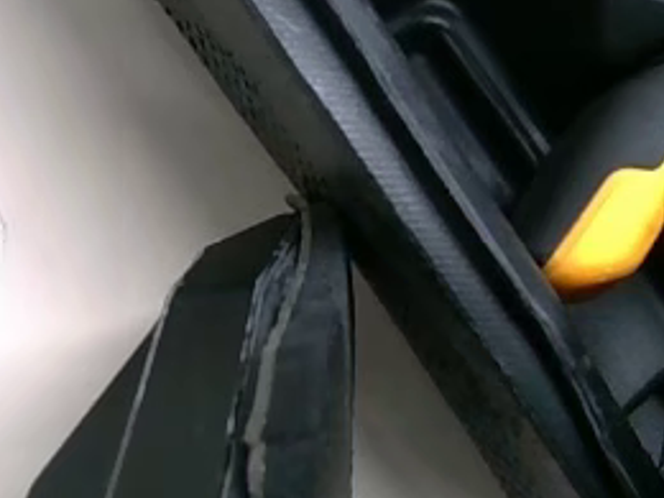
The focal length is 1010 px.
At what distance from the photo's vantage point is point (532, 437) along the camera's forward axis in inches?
3.16

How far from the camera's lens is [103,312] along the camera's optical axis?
0.351 ft

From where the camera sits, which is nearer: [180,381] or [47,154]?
[180,381]

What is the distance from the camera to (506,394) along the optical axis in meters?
0.080

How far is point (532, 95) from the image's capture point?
0.354ft

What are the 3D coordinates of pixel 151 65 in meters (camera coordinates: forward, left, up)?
(0.112, 0.019, 0.020)

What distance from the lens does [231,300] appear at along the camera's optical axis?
0.246 ft

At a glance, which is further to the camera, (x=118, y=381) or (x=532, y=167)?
(x=532, y=167)

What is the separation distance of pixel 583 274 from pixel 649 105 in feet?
0.063

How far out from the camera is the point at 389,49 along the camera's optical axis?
0.079m

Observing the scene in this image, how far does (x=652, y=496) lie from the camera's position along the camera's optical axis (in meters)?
0.078

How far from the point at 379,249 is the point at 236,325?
0.069 feet

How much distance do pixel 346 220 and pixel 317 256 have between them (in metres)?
0.011

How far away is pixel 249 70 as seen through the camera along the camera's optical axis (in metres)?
0.089

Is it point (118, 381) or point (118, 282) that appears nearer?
point (118, 381)

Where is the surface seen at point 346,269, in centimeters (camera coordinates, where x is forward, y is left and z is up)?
(8.2, -0.1, -0.2)

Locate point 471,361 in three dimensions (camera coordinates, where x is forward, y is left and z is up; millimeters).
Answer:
(84, -12, -9)

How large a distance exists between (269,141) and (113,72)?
2.3 centimetres

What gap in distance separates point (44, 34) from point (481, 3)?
0.047 metres

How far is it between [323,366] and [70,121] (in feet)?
0.175

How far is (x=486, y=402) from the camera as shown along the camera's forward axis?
0.087 m
